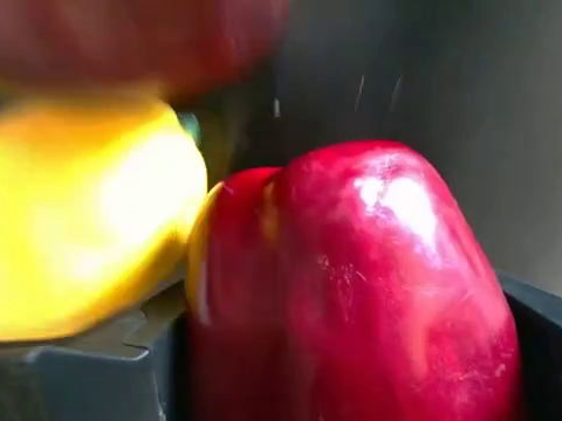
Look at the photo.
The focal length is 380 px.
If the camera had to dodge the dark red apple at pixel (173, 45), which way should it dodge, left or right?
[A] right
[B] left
[A]
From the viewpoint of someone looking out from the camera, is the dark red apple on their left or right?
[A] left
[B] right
[A]
